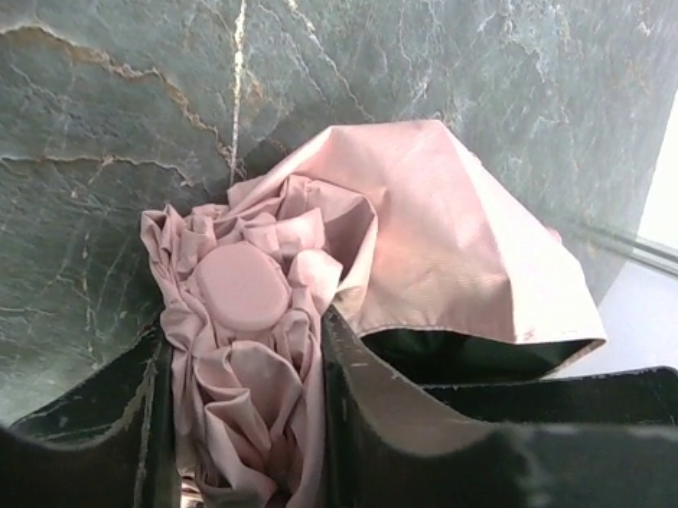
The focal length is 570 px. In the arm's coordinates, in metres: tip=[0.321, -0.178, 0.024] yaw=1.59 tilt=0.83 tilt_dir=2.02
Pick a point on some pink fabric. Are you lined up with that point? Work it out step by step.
Pink fabric: at (384, 222)
Going straight down, the gripper lands at: (207, 291)
Offset right in the image ~ 0.028 m
Offset up in the image ~ 0.026 m
Image right, in the arm's axes = (cos(yaw), sin(yaw)) = (cos(1.59), sin(1.59)) = (-0.019, 1.000)
Image up, in the arm's axes = (-sin(yaw), cos(yaw)) = (-1.000, -0.019)
Move = offset right * image right + offset up * image up = 0.028 * (-0.019, 1.000) + 0.026 * (-1.000, -0.019) = (-0.027, 0.028) m
New position = tip + move = (0.321, -0.178) + (-0.027, 0.028) = (0.294, -0.150) m
Length of the move = sqrt((-0.027)**2 + 0.028**2) = 0.039 m
Lined up (within 0.02 m)? 0.039 >= 0.02, so no
